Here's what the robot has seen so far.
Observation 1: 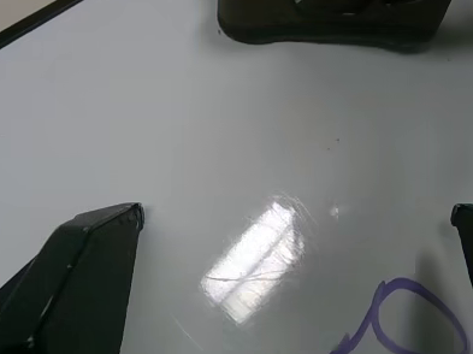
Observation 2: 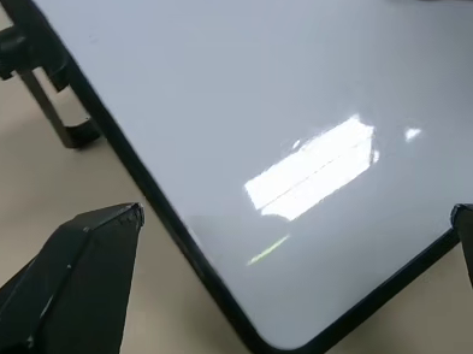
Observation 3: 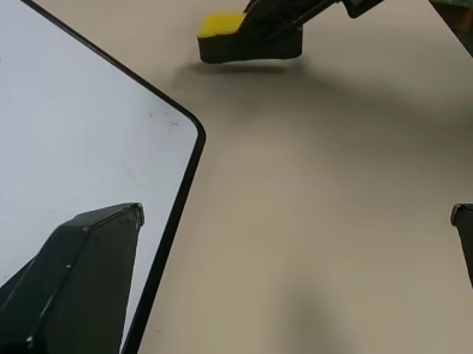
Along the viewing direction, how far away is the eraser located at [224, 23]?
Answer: 30.8 cm.
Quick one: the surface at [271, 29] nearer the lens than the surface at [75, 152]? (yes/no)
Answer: No.
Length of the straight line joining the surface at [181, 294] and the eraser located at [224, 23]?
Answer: 19.9 cm.
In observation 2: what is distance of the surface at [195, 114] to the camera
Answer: 14.2 cm.
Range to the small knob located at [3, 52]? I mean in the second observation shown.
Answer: 14.4 cm.
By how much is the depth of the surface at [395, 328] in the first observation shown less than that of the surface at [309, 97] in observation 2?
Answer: 4.4 cm.
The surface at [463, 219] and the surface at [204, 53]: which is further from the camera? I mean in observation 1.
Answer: The surface at [204, 53].
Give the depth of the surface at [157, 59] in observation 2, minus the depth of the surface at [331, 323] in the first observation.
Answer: 4.4 cm.
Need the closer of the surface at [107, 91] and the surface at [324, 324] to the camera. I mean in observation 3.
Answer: The surface at [324, 324].
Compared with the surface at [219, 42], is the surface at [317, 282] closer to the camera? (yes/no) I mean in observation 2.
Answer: Yes.
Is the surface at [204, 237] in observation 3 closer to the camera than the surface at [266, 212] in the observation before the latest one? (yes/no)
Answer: No.
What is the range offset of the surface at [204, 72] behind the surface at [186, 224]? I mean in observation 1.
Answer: 2.6 cm.
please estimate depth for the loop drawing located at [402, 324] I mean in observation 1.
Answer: 10.2 cm.
